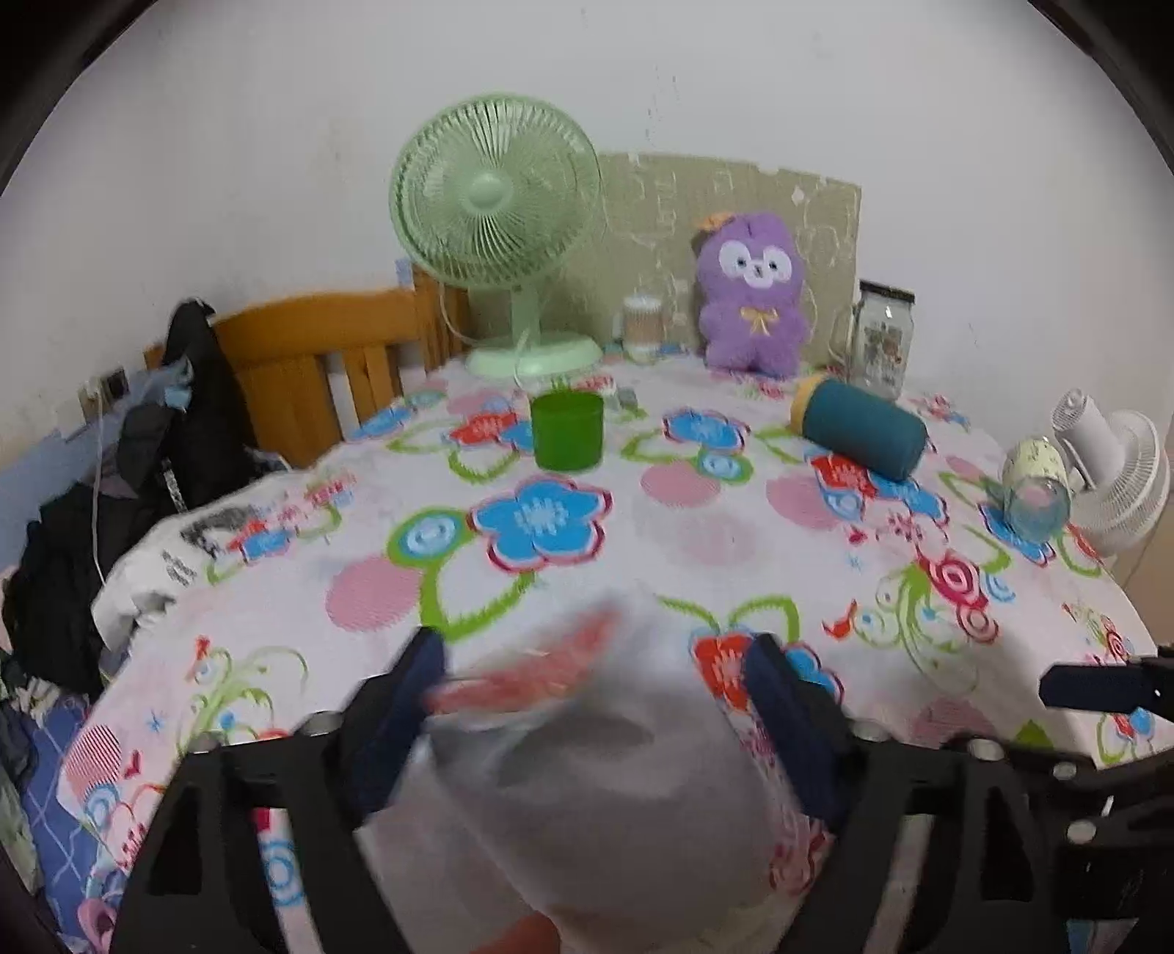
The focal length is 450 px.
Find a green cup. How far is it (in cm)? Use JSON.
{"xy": [569, 419], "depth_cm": 28.6}
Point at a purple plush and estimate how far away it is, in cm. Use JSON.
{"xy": [748, 266], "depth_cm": 45.6}
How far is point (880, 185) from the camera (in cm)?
40.5
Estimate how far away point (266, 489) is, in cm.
52.4
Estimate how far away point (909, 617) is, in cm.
18.5
